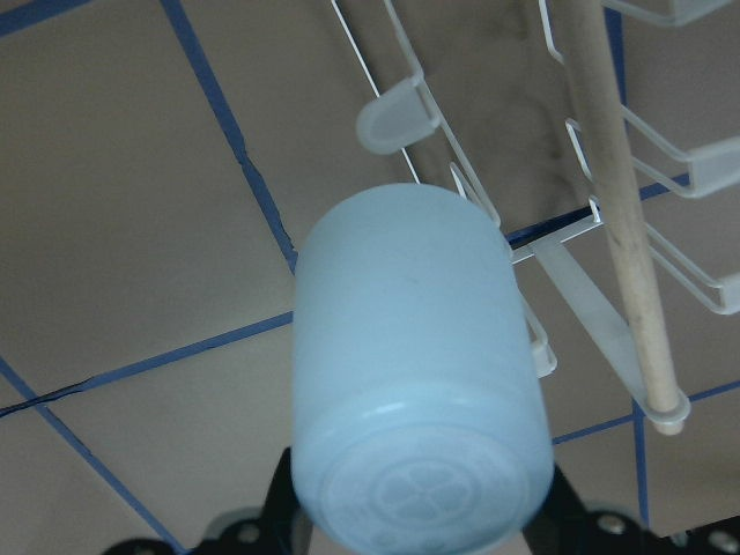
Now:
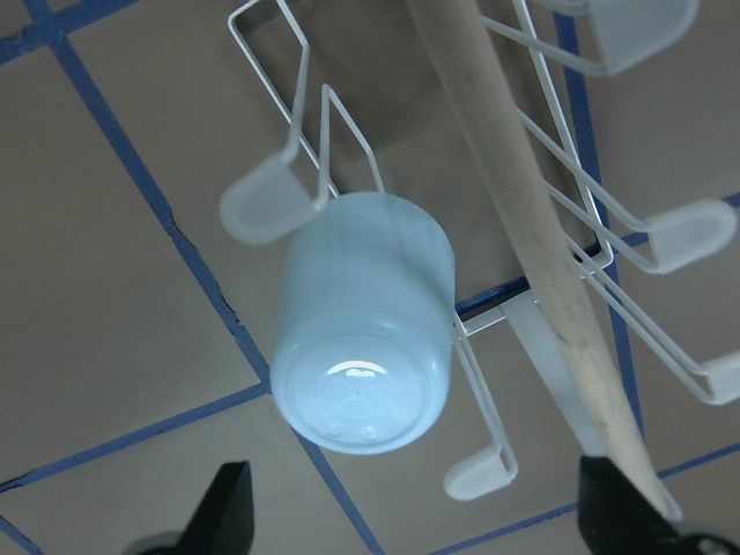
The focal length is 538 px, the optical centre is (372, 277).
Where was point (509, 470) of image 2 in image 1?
[550, 362]
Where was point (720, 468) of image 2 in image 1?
[705, 407]
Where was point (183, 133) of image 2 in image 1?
[261, 68]
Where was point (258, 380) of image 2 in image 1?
hidden
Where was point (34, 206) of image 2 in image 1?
[119, 129]
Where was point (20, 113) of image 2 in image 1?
[115, 41]
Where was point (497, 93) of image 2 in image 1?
[598, 34]
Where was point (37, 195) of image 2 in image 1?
[123, 119]
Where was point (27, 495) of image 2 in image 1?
[85, 401]
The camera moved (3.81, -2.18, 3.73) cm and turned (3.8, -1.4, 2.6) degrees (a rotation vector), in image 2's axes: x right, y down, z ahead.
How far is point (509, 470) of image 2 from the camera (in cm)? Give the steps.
In image 1: (550, 362)
Lens distortion: small
Corrected for the turn = (550, 362) rotated by (-3.8, 1.4, -2.6) degrees = (572, 391)
Parallax in y = 391 - 470 = -79 px
Pixels from centre = 391 - 277 = 114 px
Depth = (focal length * move down - pixels from centre * move ahead) / parallax = (538 * (-2.18) - 114 * 3.73) / (-79) = (-1172.84 - 425.22) / (-79) = -1598.06 / (-79) = 20.2 cm
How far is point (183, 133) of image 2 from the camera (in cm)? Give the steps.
In image 1: (261, 68)
Lens distortion: small
Corrected for the turn = (261, 68) rotated by (-3.8, 1.4, -2.6) degrees = (269, 114)
Parallax in x = 269 - 183 = 86 px
Pixels from centre = 269 - 372 = -103 px
Depth = (focal length * move right - pixels from centre * move ahead) / parallax = (538 * 3.81 - (-103) * 3.73) / 86 = (2049.78 - (-384.19)) / 86 = 2433.97 / 86 = 28.3 cm
